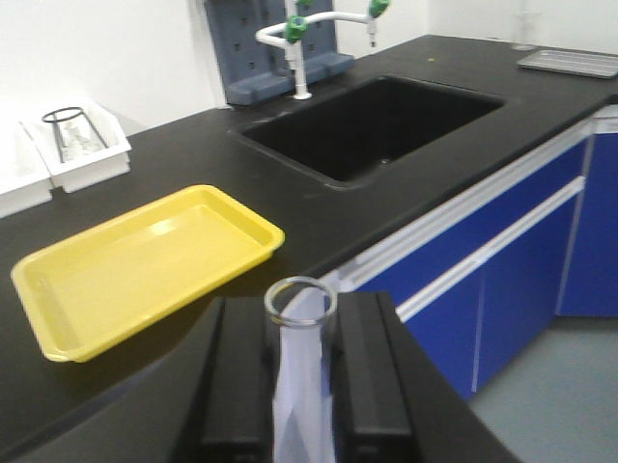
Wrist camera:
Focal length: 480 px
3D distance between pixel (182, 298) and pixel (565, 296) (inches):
47.9
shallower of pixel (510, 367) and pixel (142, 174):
pixel (142, 174)
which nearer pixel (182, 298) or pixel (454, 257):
pixel (182, 298)
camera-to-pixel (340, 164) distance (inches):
53.7
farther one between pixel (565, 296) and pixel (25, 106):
pixel (565, 296)
